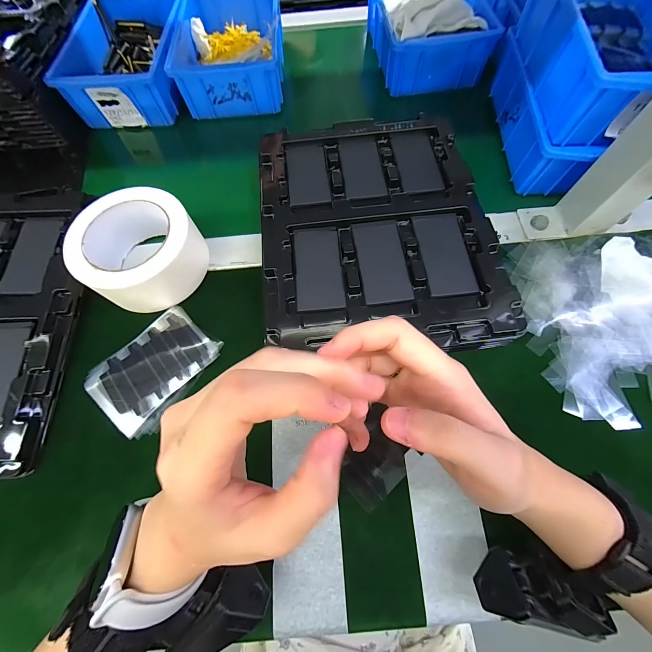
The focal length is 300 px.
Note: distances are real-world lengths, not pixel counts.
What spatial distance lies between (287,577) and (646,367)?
0.35 meters

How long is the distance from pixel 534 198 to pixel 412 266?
20.3 cm

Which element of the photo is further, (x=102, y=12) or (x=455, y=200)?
(x=102, y=12)

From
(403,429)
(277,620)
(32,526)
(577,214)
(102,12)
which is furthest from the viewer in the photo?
(102,12)

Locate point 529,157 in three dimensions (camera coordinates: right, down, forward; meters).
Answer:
(0.214, -0.177, 0.315)

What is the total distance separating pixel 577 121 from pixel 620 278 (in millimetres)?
153

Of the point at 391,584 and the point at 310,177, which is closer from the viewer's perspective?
the point at 391,584

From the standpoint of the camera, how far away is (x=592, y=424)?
251mm

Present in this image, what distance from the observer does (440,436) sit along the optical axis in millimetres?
121

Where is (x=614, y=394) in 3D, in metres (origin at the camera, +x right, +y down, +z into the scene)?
(0.248, 0.058, 0.258)

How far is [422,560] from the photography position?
221mm

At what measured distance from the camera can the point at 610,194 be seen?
268mm

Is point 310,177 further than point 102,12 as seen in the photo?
No

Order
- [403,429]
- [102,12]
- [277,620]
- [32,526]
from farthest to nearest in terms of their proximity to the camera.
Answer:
[102,12]
[32,526]
[277,620]
[403,429]

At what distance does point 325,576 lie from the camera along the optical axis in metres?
0.22

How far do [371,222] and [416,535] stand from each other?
0.27 meters

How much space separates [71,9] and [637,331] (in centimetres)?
79.4

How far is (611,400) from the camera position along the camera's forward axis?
10.09 inches

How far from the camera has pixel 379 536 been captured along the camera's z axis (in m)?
0.23

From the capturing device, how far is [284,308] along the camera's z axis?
268mm

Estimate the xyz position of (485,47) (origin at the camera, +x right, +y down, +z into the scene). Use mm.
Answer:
(201, -350, 378)

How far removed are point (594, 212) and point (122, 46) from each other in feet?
2.22

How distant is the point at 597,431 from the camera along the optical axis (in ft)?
0.81
